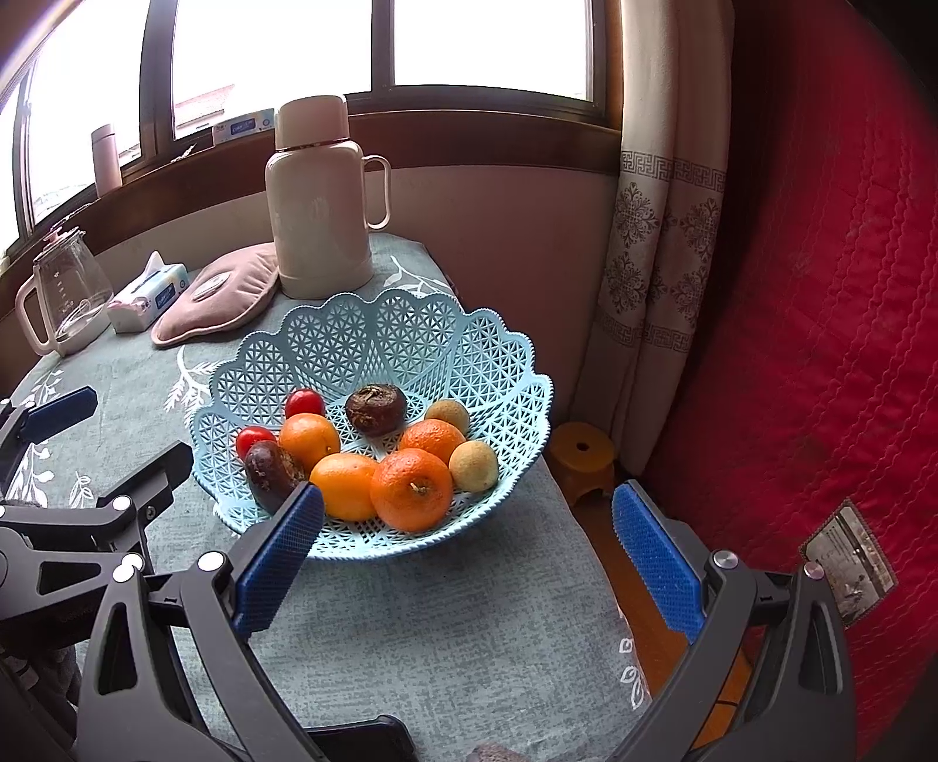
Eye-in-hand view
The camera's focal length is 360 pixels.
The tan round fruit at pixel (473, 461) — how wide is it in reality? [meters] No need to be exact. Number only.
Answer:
0.02
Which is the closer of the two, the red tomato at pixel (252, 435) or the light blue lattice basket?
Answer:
red tomato
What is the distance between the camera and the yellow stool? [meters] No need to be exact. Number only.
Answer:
0.96
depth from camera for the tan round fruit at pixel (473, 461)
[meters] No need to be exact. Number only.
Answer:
0.17
